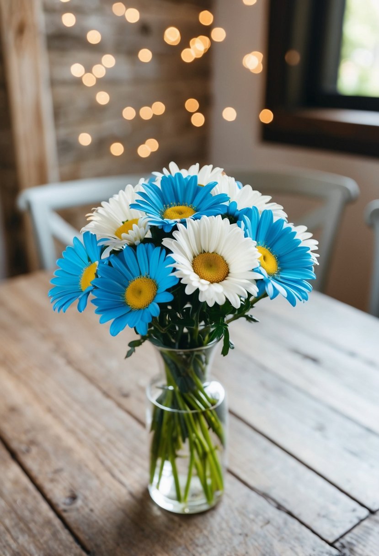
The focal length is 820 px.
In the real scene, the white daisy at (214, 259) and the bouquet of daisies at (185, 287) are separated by four centimetres, point to point.
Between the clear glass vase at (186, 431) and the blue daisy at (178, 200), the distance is twenty-five centimetres.
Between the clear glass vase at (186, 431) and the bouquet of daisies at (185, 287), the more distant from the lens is the clear glass vase.
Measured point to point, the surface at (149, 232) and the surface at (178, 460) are twenty-six centimetres apart.
